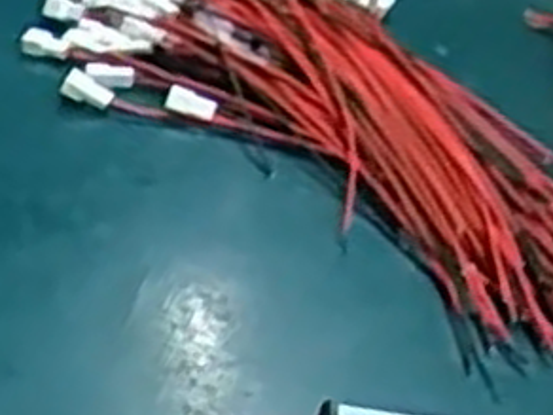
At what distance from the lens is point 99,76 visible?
36.6cm

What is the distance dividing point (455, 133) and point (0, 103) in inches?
4.70

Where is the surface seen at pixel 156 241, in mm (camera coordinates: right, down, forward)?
(-28, 8, 320)

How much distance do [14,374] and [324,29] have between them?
0.148 m

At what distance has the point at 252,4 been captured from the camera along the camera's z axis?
0.390 meters

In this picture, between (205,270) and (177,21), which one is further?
(177,21)

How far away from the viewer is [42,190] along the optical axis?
32.8cm

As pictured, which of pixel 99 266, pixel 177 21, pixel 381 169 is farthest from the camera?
pixel 177 21

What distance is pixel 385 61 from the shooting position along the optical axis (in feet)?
1.224

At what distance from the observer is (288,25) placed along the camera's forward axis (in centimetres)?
38.3

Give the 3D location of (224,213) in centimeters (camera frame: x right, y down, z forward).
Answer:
(-1.3, 0.1, 33.1)

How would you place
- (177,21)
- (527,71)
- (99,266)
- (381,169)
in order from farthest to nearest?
(527,71) → (177,21) → (381,169) → (99,266)

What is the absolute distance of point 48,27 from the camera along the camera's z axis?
38.3 centimetres

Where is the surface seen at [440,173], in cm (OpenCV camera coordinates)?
(4.1, -0.8, 33.9)

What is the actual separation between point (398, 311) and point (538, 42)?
150mm

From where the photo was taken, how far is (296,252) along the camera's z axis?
32.2 cm

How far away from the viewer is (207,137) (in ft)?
1.173

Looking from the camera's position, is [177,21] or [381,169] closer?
[381,169]

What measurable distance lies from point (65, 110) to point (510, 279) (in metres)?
0.124

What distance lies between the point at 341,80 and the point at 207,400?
0.117m

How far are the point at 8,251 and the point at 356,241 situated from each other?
0.083m

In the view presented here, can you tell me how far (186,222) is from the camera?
1.077ft
